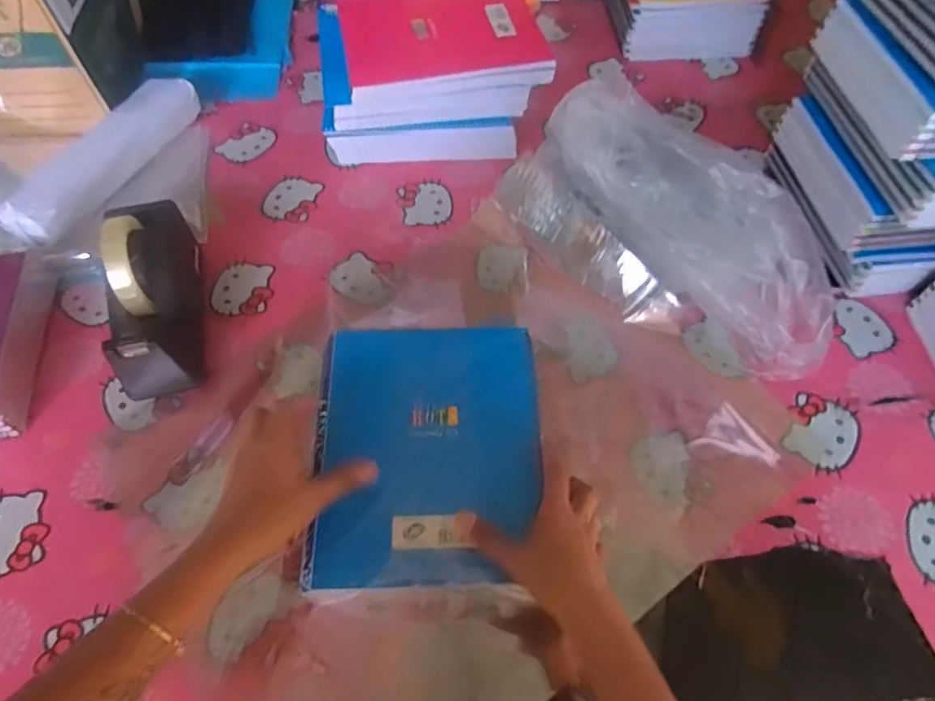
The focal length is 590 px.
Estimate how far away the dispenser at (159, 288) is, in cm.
61.8
